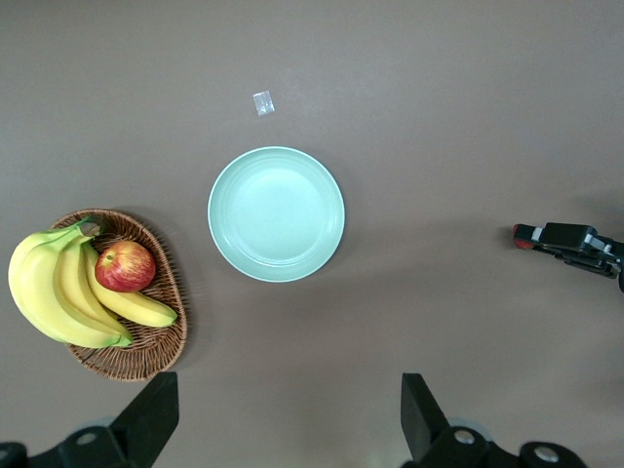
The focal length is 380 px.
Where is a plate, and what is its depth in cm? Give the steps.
Pixel: (276, 214)
Edges: (208, 214), (345, 214)
Size in pixels = 345 - 208 = 137 px
Actual size ≈ 19.9 cm
Depth = focal length · actual size / size in pixels = 380 · 19.9 / 137 = 55.2 cm
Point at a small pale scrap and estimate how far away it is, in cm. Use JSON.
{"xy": [262, 103], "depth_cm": 53.6}
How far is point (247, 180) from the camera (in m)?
0.56
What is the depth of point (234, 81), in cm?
53.1
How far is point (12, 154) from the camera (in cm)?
56.4
